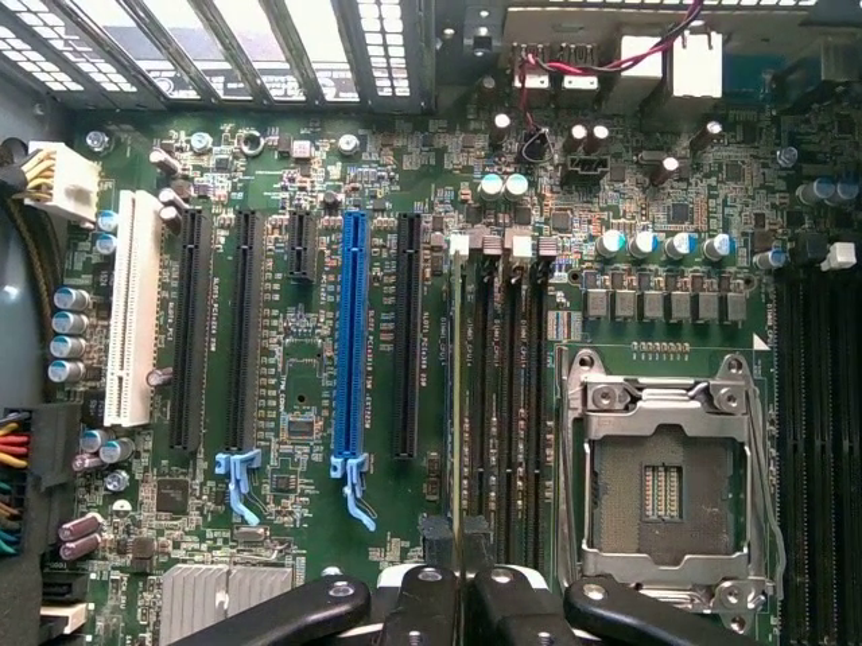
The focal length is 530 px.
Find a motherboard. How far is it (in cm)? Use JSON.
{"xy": [360, 397], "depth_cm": 19.5}
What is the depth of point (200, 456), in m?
0.200
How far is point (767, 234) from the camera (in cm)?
20.2
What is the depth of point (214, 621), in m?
0.186
